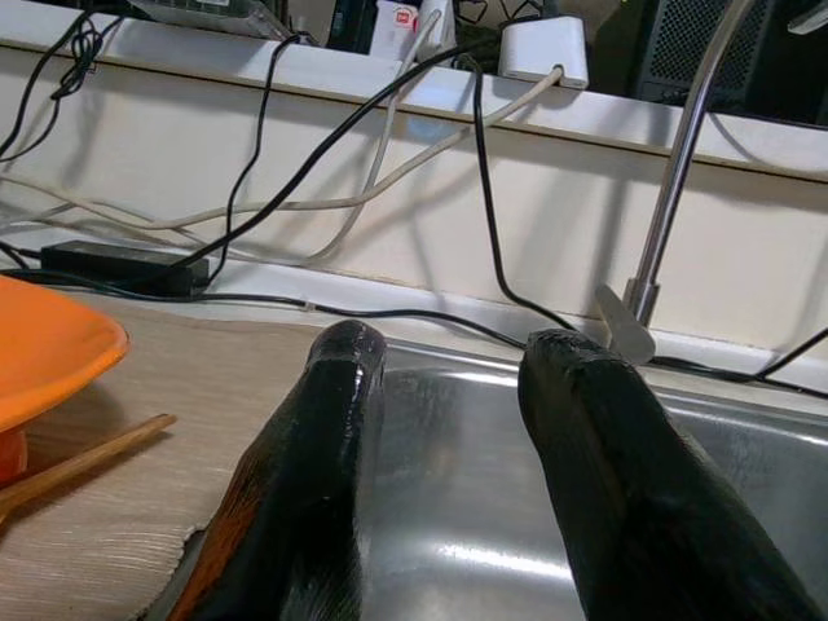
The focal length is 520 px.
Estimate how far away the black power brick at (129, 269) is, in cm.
44.3
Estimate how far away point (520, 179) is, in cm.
48.9
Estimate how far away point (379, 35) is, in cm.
50.4
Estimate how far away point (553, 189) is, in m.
0.490
